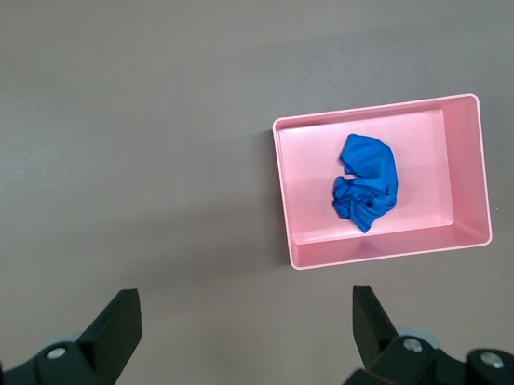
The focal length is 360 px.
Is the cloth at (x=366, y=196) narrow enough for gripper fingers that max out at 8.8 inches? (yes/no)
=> Yes.
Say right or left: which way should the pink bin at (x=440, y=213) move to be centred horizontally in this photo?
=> Left.
